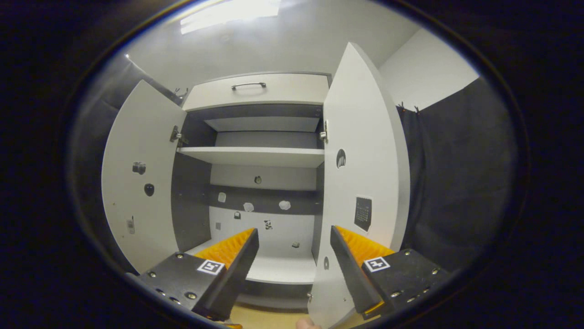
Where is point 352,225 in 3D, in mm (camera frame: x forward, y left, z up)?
(169, -79, -86)

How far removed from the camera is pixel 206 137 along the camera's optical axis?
55.9 cm

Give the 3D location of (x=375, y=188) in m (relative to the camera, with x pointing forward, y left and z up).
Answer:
(0.130, -0.084, -0.024)

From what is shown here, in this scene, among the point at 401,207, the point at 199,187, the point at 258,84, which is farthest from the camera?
the point at 199,187

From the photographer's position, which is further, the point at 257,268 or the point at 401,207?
the point at 257,268

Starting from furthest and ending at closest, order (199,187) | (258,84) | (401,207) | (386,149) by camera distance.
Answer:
(199,187), (258,84), (386,149), (401,207)

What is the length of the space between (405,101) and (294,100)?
119.5 centimetres

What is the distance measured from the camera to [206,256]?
77mm

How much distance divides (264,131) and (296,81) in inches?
12.83

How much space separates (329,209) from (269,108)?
14.31 inches

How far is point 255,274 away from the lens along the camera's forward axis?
348 millimetres

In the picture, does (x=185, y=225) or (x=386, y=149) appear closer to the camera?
(x=386, y=149)

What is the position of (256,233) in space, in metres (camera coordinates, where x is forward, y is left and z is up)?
(0.136, 0.038, -0.078)

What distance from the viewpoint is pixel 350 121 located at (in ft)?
0.650

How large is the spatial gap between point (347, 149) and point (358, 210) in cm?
10.5

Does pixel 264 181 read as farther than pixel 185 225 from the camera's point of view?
Yes

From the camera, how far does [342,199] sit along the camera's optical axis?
0.220 metres

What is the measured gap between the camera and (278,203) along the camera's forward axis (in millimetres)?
633

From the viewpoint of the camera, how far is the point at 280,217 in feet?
2.035

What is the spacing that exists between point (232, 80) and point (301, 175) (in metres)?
0.538

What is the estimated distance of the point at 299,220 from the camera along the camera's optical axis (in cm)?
61.8

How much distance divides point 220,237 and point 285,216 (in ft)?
1.194

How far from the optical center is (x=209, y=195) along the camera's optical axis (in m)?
0.623
